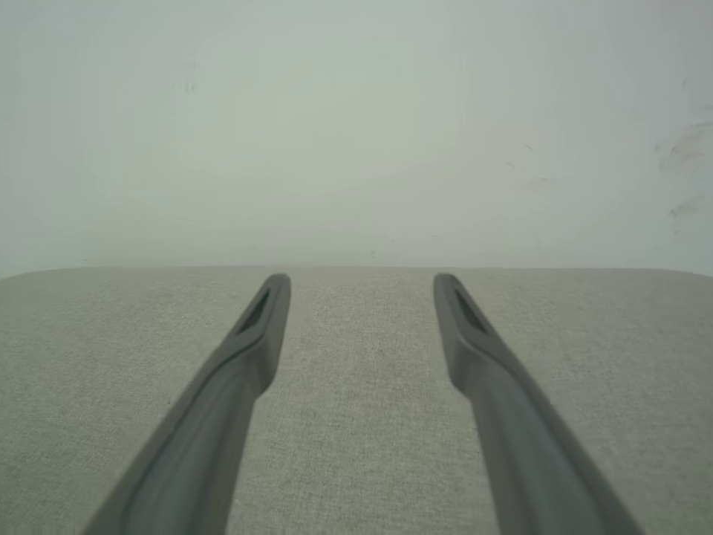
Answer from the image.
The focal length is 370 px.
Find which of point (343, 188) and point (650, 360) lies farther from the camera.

Point (343, 188) is deeper.

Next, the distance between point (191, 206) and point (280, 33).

approx 33.1 cm

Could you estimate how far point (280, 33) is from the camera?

Point (280, 33) sits about 51.0 cm away.

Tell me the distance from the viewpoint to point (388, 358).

The depth is 30.7 cm.

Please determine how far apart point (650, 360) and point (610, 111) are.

About 37.0 cm apart.

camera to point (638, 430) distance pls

Somewhere near 23.0 cm.

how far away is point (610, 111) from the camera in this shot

It's about 48.2 cm away.

